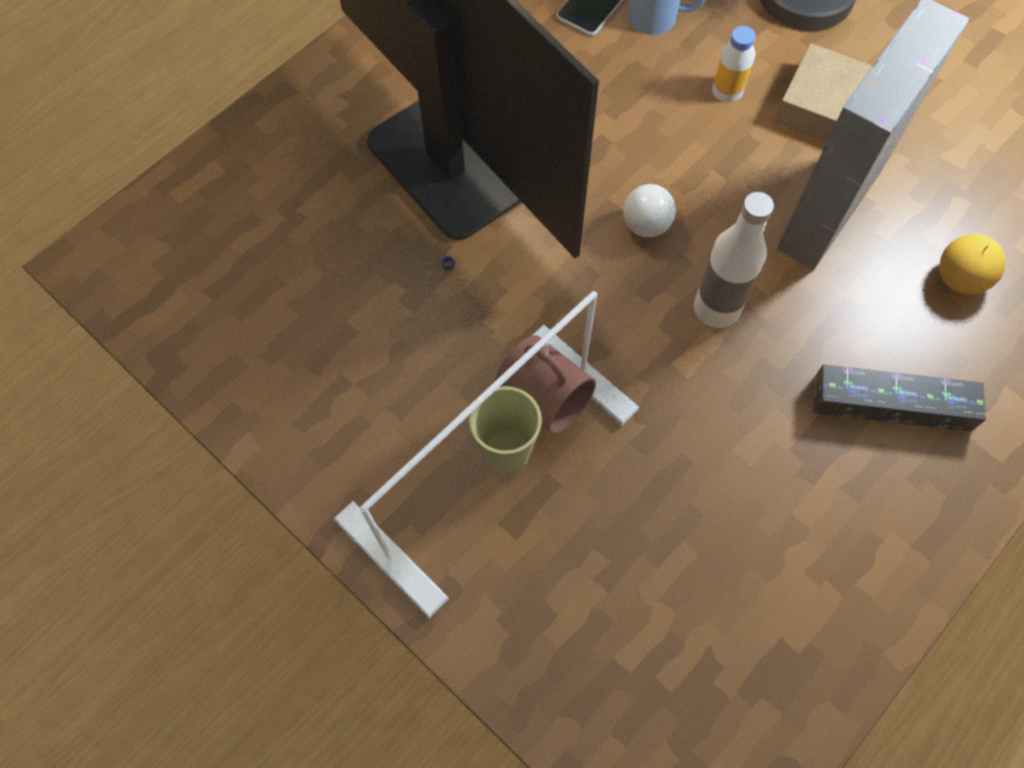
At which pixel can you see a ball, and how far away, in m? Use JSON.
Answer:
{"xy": [649, 210], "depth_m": 1.210}

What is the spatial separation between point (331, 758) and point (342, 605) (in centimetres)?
29.4

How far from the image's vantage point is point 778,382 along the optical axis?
1183 millimetres

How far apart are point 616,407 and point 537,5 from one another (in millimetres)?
654

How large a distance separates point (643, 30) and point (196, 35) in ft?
5.343

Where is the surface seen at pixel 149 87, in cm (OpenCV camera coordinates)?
(-94.8, -77.5, 251.1)

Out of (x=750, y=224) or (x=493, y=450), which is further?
(x=750, y=224)

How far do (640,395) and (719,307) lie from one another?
0.470 feet

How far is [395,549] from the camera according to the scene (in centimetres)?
109.2

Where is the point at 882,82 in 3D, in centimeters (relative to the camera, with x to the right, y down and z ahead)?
(39.0, -31.8, 101.1)

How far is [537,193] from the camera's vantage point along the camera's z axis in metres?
1.143

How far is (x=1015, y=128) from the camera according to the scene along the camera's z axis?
1331 mm

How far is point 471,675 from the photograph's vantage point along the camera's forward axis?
1.048 meters

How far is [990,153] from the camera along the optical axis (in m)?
1.315

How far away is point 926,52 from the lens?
102.7cm

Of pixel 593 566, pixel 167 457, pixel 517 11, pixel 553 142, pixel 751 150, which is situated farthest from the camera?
pixel 167 457

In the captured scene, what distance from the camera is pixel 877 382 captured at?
1138mm

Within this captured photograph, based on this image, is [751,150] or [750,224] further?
[751,150]
